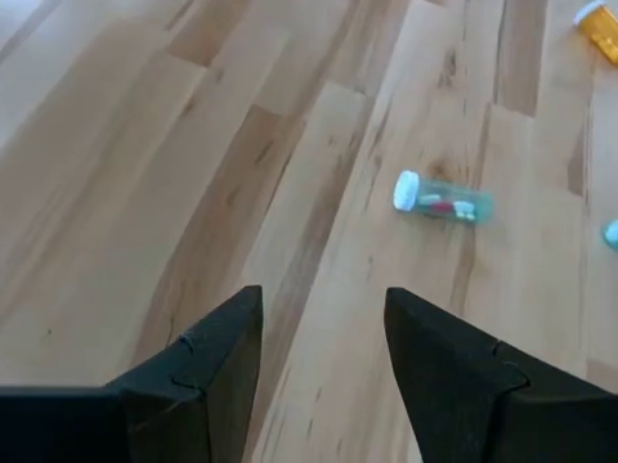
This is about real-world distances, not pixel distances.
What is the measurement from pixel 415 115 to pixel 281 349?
0.21 m

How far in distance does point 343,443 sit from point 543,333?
0.15 m

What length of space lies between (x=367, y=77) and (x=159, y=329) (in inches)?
9.90

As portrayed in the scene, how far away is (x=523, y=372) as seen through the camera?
0.214 ft

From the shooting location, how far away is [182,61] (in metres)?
0.32

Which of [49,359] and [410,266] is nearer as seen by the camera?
[49,359]

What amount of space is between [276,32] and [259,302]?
0.31 metres

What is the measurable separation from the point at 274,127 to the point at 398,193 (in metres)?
0.10

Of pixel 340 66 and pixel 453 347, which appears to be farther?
pixel 340 66

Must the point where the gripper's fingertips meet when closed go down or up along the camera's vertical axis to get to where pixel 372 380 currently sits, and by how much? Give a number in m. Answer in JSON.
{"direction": "down", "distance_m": 0.066}

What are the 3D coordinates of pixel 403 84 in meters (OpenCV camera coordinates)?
(0.078, -0.122, 0.348)

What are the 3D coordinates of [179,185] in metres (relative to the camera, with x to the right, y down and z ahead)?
(-0.086, -0.030, 0.275)

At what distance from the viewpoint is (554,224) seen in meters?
0.31

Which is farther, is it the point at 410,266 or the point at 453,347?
the point at 410,266

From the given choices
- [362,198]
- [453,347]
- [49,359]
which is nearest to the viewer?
[453,347]

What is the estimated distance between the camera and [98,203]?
10.27 inches

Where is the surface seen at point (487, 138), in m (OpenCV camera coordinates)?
(0.142, -0.075, 0.337)

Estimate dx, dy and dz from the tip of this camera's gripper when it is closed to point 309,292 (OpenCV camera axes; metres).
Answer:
(-0.006, 0.018, 0.149)

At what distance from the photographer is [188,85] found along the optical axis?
312 millimetres

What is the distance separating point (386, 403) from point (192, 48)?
0.964 feet

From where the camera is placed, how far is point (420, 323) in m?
0.09

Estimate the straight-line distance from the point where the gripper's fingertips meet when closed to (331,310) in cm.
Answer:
15.0

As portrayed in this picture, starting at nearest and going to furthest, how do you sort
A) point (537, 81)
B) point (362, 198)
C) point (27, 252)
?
1. point (27, 252)
2. point (362, 198)
3. point (537, 81)

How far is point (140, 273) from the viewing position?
247 millimetres

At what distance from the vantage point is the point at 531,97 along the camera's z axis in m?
0.37

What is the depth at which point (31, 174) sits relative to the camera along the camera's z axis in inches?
10.30

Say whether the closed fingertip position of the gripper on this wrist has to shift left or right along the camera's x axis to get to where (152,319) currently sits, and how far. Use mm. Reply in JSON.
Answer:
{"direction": "left", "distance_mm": 96}
